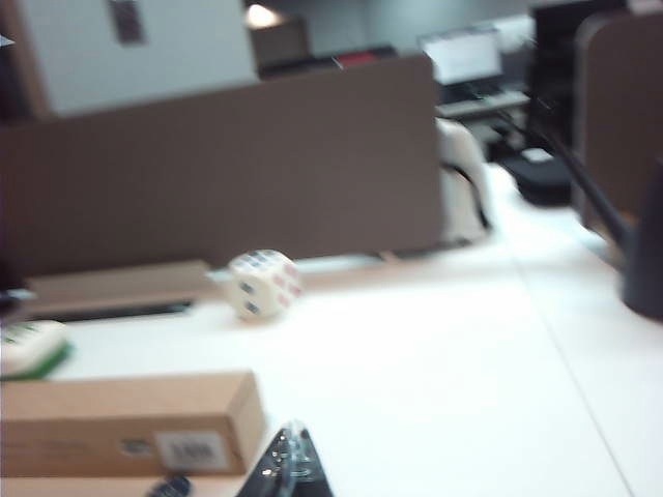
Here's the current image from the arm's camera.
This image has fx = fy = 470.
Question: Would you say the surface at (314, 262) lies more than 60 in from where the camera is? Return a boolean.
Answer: False

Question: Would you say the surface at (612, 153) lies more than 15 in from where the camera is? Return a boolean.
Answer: True

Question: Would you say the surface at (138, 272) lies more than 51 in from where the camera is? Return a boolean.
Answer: False

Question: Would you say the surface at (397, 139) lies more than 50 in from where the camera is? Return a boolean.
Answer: False

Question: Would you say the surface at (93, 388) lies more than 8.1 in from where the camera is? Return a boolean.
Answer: True

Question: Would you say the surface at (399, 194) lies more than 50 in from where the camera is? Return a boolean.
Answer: False

